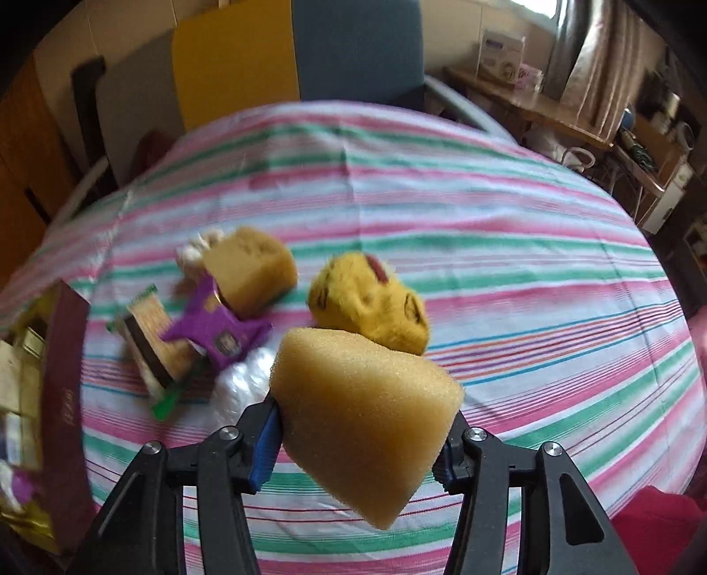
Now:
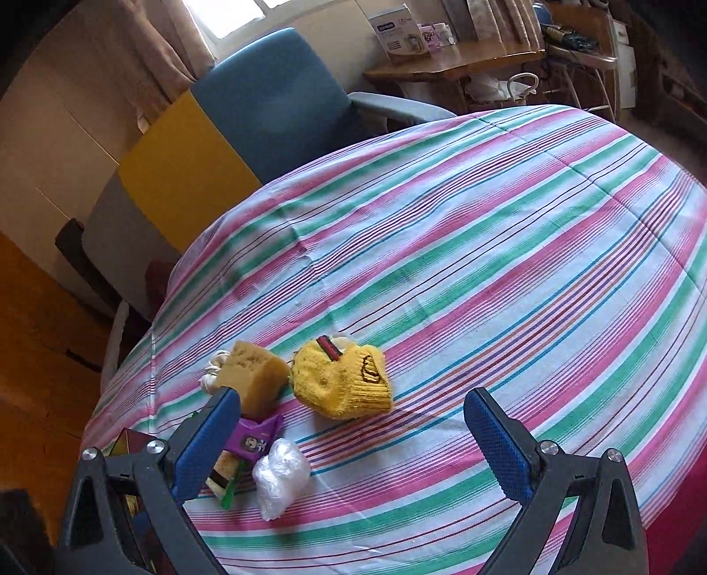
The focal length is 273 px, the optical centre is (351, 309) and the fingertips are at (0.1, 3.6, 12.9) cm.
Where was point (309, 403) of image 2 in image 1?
[340, 316]
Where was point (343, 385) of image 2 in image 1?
[384, 312]
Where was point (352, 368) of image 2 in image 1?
[396, 299]
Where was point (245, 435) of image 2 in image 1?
[224, 330]
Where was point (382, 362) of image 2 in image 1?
[422, 308]
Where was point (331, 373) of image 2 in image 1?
[376, 294]
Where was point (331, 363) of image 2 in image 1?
[377, 284]
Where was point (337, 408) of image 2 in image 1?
[371, 332]
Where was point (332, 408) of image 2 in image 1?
[366, 330]
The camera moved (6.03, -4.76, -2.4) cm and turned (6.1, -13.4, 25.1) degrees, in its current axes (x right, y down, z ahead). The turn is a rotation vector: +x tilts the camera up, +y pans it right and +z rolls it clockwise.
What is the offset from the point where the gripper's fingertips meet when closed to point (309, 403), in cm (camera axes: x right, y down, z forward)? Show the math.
Same point in image 1: (340, 316)
Lens distortion: small
With the camera's turn undone = (340, 316) rotated by (-6.1, 13.4, -25.1) degrees = (413, 335)
Parallax in x = 413 - 309 = 104 px
Pixels from centre = 413 - 351 = 62 px
Depth = (focal length * move right - pixels from centre * move ahead) / parallax = (273 * 6.03 - 62 * (-2.4)) / 104 = (1646.19 - (-148.8)) / 104 = 1794.99 / 104 = 17.3 cm
Right of the camera ~ -2.8 cm
Down from the camera ~ 6.3 cm
Offset = (right, down, depth) - fingertips = (-2.8, 6.3, 17.3) - (0.1, 3.6, 12.9) = (-2.9, 2.7, 4.4) cm
Would the fingertips close on that exact spot? no
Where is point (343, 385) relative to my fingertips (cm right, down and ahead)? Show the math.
Same point in image 1: (384, 312)
Lens distortion: small
With the camera's turn undone = (384, 312) rotated by (-6.1, 13.4, -25.1) degrees = (455, 312)
Parallax in x = 455 - 343 = 112 px
Pixels from centre = 455 - 351 = 104 px
Depth = (focal length * move right - pixels from centre * move ahead) / parallax = (273 * 6.03 - 104 * (-2.4)) / 112 = (1646.19 - (-249.6)) / 112 = 1895.79 / 112 = 16.9 cm
Right of the camera ~ -0.5 cm
Down from the camera ~ 4.9 cm
Offset = (right, down, depth) - fingertips = (-0.5, 4.9, 16.9) - (0.1, 3.6, 12.9) = (-0.6, 1.3, 4.0) cm
Would the fingertips close on that exact spot? no
